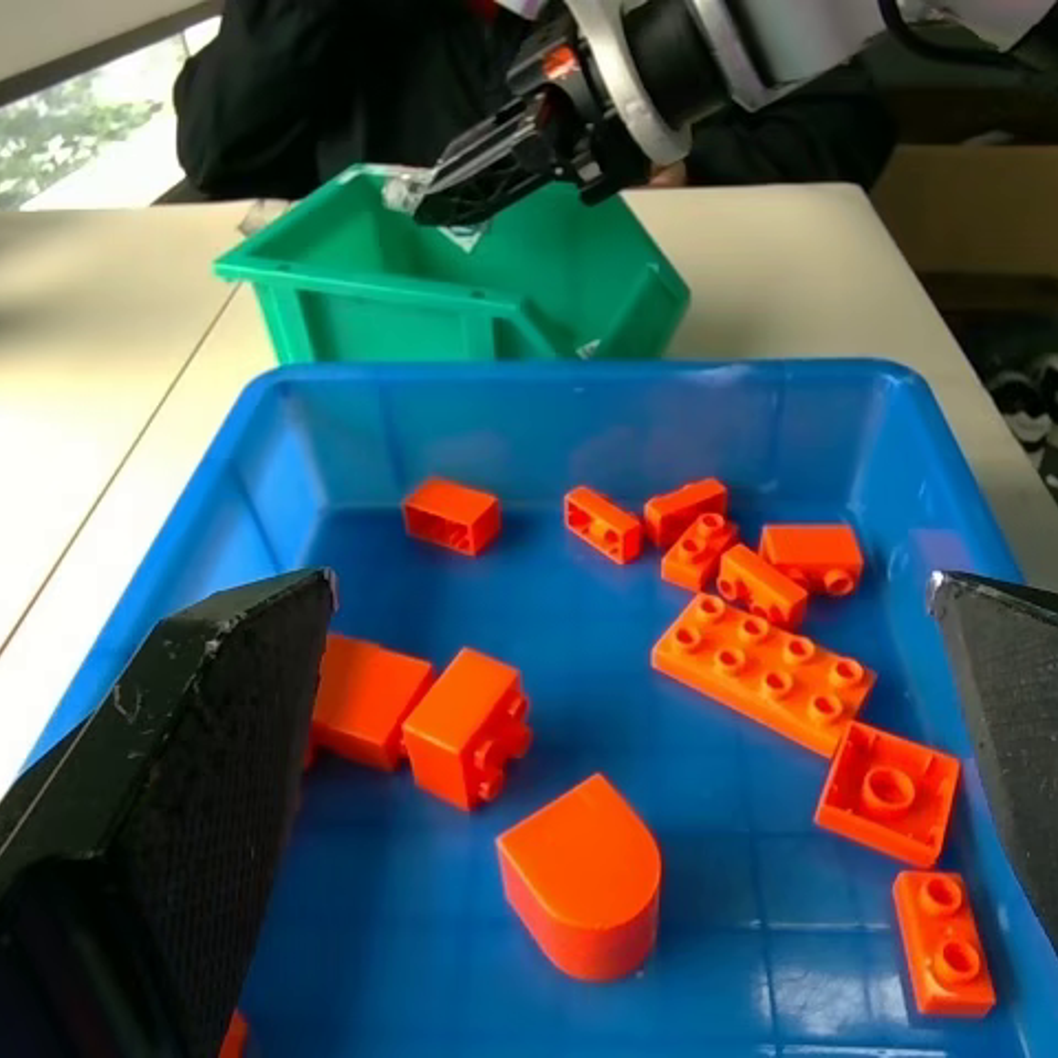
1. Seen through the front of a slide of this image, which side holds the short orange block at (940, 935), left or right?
Right
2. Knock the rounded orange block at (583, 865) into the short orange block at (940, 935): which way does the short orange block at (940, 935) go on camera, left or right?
Right
